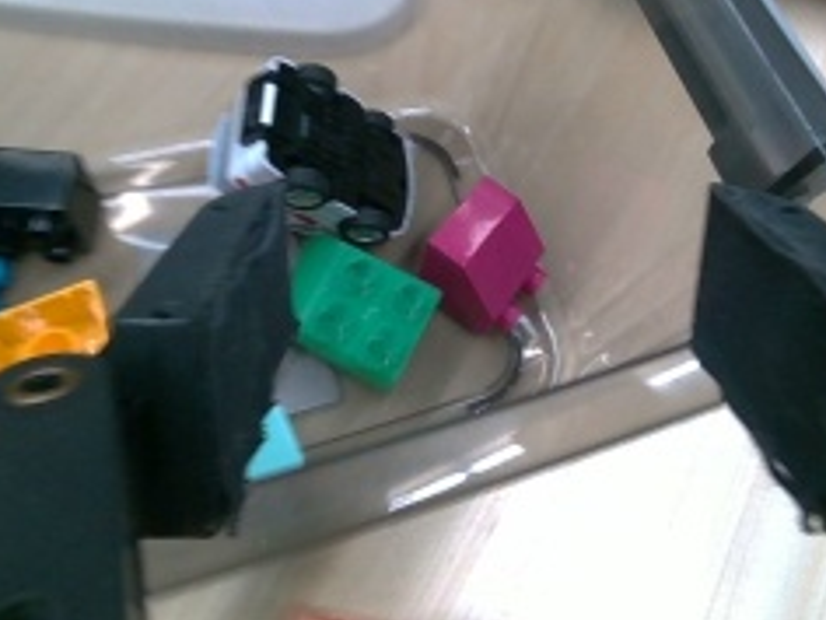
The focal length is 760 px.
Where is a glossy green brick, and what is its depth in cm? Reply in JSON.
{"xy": [365, 306], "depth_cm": 22.4}
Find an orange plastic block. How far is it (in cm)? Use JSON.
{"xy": [57, 324], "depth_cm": 21.3}
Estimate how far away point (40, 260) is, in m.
0.242
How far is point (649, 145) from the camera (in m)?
0.300
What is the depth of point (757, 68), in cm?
15.9
